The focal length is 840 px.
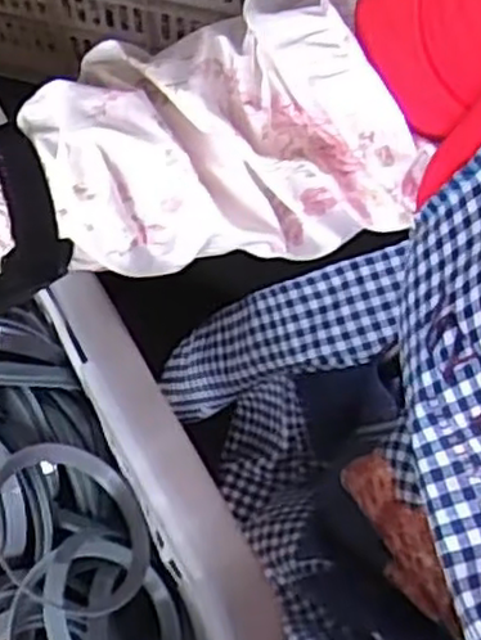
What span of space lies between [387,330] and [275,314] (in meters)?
0.067

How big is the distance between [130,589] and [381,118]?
14.00 inches

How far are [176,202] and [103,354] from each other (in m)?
0.129

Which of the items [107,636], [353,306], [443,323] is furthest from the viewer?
[107,636]

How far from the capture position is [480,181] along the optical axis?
1.084ft

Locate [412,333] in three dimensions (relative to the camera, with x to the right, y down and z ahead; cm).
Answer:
(6.8, 0.3, 35.7)

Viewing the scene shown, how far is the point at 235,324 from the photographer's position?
56.4cm

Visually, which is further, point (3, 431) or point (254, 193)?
point (3, 431)

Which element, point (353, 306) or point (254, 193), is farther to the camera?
point (353, 306)

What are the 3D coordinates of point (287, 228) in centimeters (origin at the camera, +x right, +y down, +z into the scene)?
(2.3, -4.8, 43.4)

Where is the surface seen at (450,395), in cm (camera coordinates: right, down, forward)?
(7.6, 2.5, 33.4)

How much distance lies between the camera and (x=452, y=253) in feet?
1.118

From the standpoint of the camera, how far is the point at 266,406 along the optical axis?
2.172 feet

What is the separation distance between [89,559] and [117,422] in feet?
0.490

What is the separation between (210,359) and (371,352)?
13.0 centimetres

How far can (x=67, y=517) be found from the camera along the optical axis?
0.615m

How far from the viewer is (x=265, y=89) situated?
0.394m

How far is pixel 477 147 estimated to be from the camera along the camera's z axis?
1.066 feet

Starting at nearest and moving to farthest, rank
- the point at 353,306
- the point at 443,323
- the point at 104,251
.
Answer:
the point at 443,323 < the point at 104,251 < the point at 353,306

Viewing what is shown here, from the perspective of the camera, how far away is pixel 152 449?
0.483m

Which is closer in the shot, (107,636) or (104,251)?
(104,251)

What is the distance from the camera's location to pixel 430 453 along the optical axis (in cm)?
34.7

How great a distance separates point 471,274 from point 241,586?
21.5 cm
